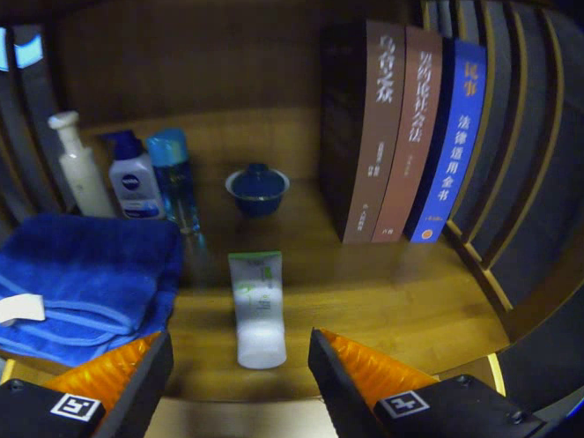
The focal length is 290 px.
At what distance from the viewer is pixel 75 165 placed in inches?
9.89

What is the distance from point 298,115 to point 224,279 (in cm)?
27.3

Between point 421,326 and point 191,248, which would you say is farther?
point 191,248

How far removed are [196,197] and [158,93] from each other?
18.4 centimetres

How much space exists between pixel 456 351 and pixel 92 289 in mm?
320

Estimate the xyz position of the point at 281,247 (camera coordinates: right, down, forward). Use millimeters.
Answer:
(-11, 36, 320)

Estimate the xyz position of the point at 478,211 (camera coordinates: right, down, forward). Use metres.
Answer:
(0.219, -0.012, 0.283)

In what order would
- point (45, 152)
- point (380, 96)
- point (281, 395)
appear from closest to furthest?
point (281, 395)
point (380, 96)
point (45, 152)

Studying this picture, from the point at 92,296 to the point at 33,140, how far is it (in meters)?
0.264

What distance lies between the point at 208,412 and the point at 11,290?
0.672ft

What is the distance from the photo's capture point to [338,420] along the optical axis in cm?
8.0

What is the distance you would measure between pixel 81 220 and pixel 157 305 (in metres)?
0.131

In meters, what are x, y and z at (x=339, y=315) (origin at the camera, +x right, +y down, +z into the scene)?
(0.046, 0.098, 0.246)

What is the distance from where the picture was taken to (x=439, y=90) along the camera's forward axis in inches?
8.47

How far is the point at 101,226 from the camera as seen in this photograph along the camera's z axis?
0.236 meters

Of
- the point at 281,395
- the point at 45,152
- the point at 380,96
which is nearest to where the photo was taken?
the point at 281,395

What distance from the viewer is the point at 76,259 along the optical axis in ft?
0.651

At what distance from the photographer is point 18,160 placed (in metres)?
0.218

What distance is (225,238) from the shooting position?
32.8cm

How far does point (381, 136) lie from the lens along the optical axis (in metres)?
0.245

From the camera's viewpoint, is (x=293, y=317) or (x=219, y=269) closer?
(x=293, y=317)

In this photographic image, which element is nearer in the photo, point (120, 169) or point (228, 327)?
point (228, 327)

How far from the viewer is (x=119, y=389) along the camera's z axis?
71 mm
